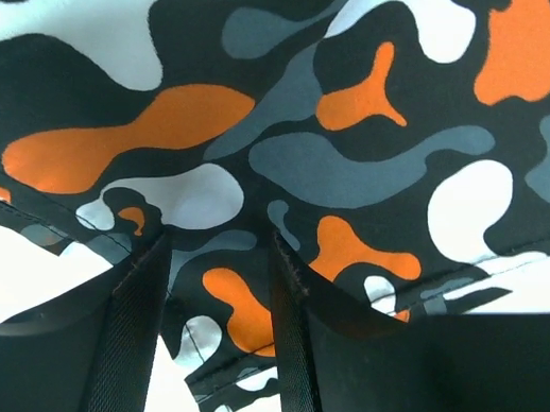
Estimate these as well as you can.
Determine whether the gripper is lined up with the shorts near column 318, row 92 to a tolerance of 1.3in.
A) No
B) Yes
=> A
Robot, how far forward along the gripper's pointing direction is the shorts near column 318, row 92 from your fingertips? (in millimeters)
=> 15mm
